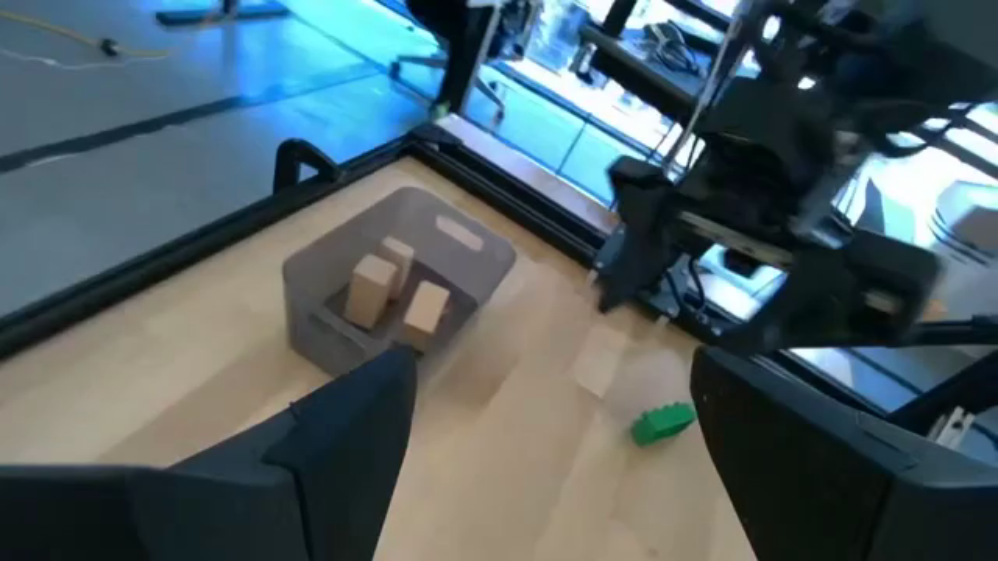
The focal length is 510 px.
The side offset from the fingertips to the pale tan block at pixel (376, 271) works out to 13 cm to the left.
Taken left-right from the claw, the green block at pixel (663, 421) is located 15 cm to the right.
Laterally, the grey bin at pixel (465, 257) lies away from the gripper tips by 5 cm to the left.
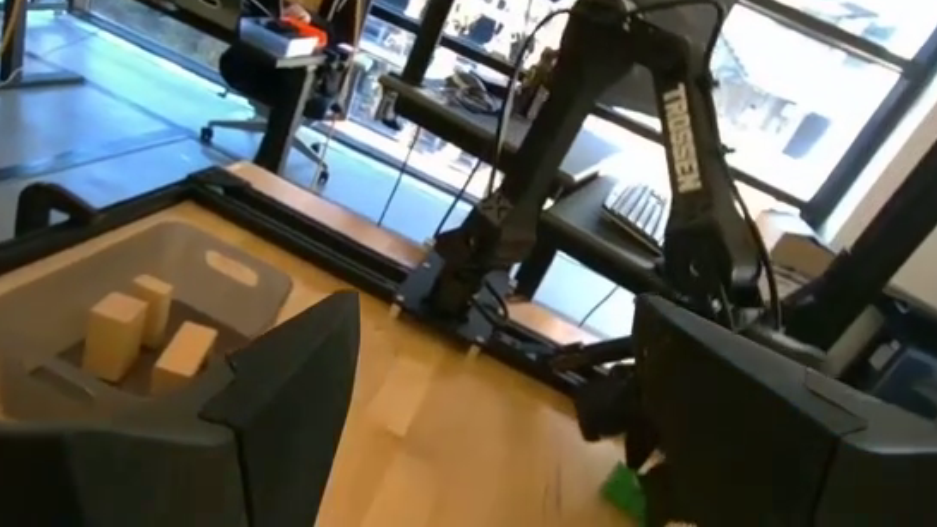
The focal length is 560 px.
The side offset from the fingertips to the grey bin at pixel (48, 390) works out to 29 cm to the left.
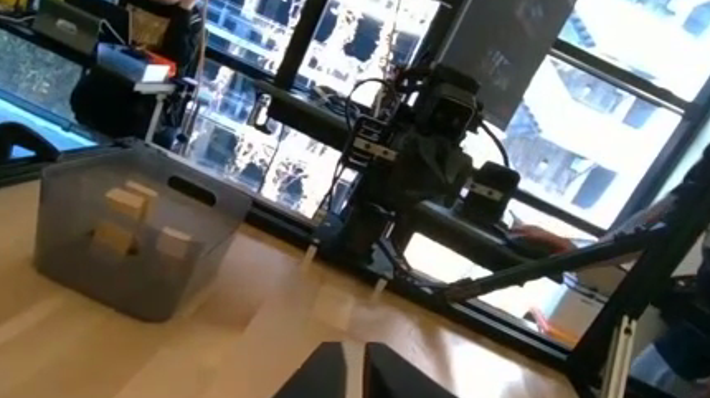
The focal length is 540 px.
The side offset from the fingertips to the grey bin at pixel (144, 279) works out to 14 cm to the left.
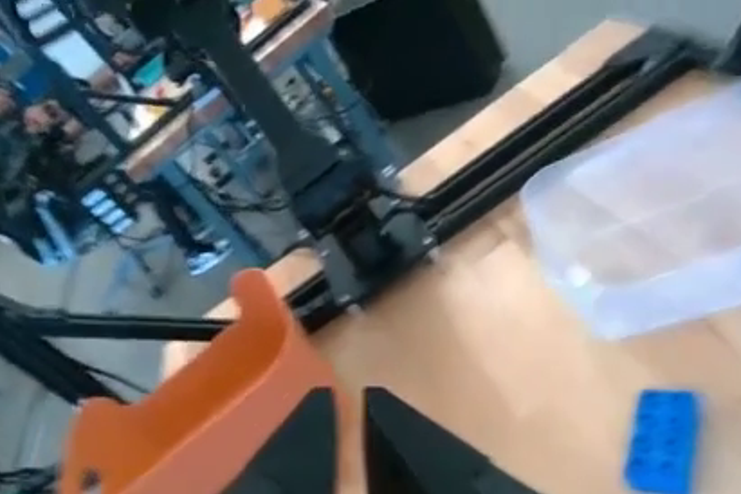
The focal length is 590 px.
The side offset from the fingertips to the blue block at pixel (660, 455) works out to 20 cm to the right.
